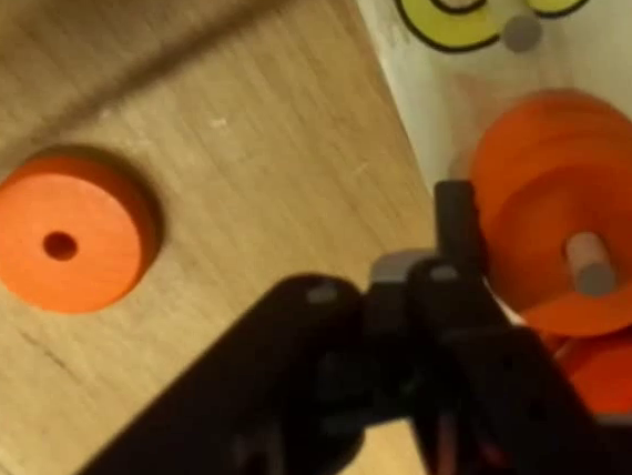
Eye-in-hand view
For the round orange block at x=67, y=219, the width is 3.6 cm.
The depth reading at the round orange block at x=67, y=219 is 17.6 cm.
